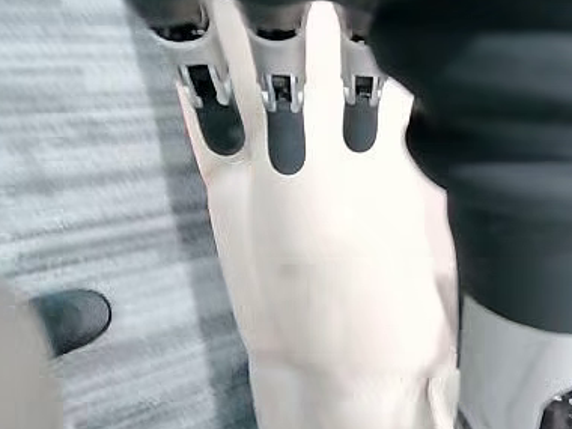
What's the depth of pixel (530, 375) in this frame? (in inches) The distance between the lens and pixel (530, 375) is 2.4 in.
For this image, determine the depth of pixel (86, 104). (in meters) The estimated depth of pixel (86, 104) from the camera is 0.641 m.
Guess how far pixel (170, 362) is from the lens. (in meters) Looking through the camera, pixel (170, 362) is about 0.599 m away.
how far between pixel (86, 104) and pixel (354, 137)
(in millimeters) The distance from pixel (86, 104) to pixel (354, 137) is 546 mm.
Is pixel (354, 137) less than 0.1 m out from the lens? no
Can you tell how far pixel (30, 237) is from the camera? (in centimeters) Relative to the camera, pixel (30, 237) sits at a depth of 59.1 cm.
